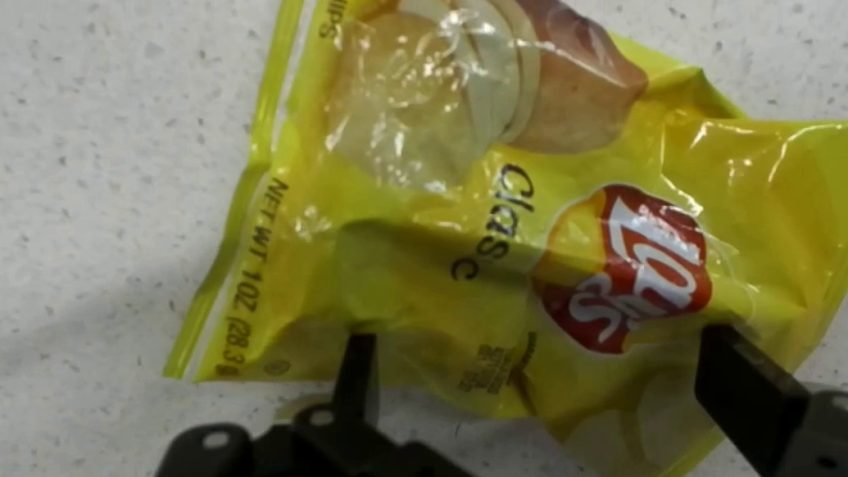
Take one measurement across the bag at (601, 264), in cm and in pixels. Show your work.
Real size ~ 15.4 cm
Edges: (250, 152), (823, 335)
Size in the image = sqrt((823 - 250)**2 + (335 - 152)**2) = 602 px
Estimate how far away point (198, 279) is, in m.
0.170
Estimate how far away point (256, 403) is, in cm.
18.2
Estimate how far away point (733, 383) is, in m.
0.143
